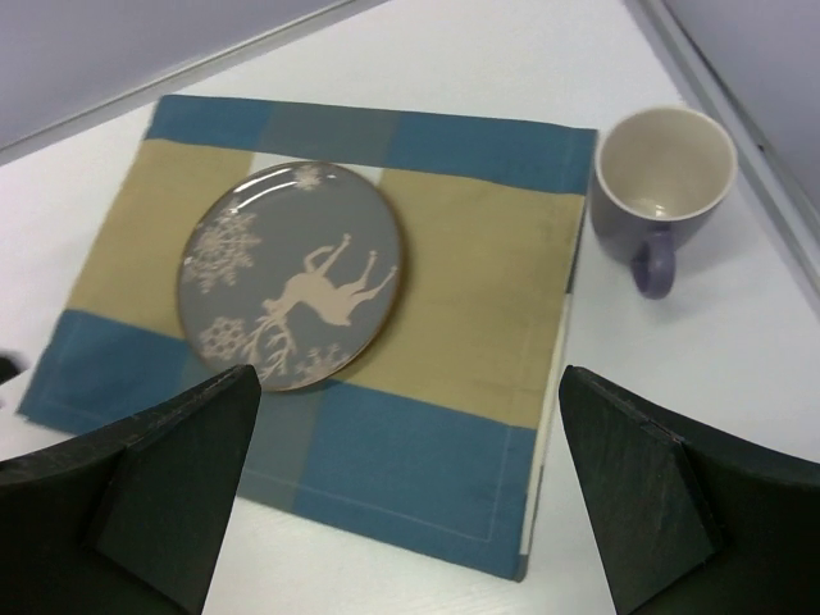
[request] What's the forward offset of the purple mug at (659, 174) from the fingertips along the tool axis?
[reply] Looking down the gripper's axis, the fingertips are behind the purple mug at (659, 174) by 0.229 metres.
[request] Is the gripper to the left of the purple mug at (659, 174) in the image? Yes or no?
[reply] Yes
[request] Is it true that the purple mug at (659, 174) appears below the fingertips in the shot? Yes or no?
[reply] No.
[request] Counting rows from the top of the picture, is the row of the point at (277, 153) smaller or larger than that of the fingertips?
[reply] The row number is smaller for the point at (277, 153).
